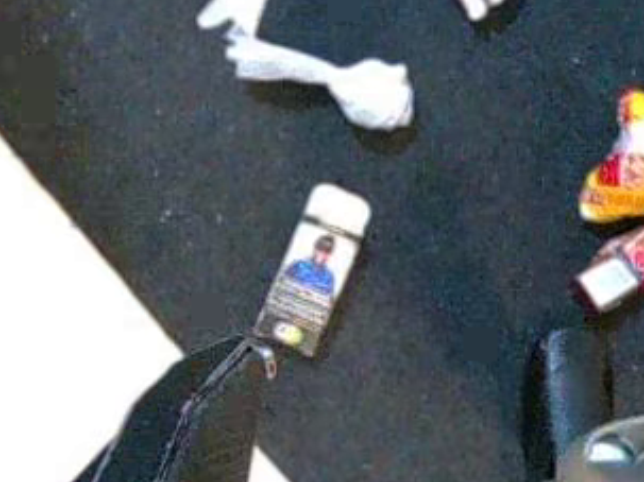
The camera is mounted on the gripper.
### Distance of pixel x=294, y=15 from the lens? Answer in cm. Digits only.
67.1

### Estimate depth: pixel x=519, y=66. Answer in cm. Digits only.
65.2

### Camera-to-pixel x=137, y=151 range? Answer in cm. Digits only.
68.6

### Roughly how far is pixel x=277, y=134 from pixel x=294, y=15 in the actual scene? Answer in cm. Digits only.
9.2

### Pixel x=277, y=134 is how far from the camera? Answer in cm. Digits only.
67.2

